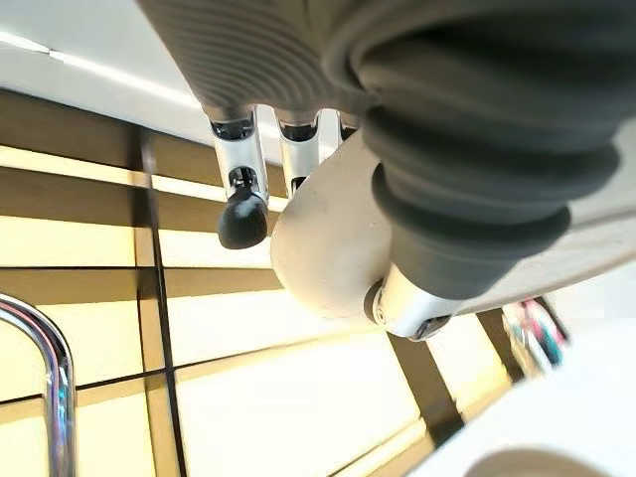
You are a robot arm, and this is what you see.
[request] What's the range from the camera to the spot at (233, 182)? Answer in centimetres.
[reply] 12.4 cm
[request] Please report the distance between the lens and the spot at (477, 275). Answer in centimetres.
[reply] 7.2 cm
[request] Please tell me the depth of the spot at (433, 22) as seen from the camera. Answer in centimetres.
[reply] 4.4 cm
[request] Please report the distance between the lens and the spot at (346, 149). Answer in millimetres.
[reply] 96 mm
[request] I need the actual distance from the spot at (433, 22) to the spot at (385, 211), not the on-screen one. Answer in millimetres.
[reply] 34 mm
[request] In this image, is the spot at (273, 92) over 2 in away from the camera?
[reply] Yes
